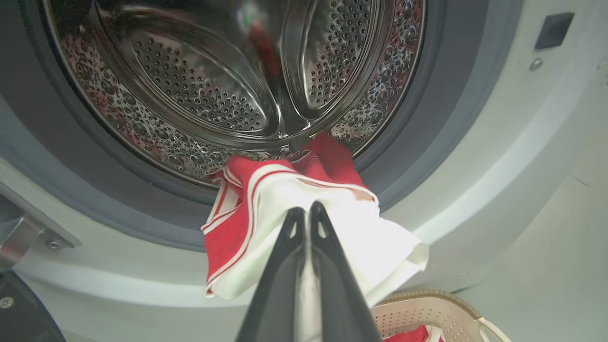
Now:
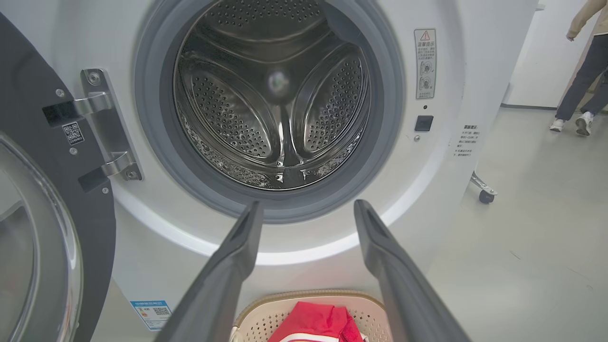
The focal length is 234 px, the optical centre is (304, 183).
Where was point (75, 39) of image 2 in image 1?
out of view
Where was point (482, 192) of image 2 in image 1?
hidden
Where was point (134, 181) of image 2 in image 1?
[64, 250]
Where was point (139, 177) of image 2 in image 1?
[69, 244]
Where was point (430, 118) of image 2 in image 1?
[567, 17]
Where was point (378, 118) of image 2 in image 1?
[468, 38]
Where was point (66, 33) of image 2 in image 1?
out of view
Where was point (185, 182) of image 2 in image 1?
[144, 230]
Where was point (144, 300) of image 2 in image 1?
out of view
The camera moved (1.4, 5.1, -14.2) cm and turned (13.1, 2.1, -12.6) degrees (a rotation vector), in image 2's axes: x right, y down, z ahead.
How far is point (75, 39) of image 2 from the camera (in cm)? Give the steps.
In image 1: out of view, so can't triangulate
Depth by eye ≈ 21.3 cm
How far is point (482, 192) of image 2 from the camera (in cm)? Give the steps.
In image 1: hidden, so can't triangulate
Depth by eye ≈ 94.9 cm
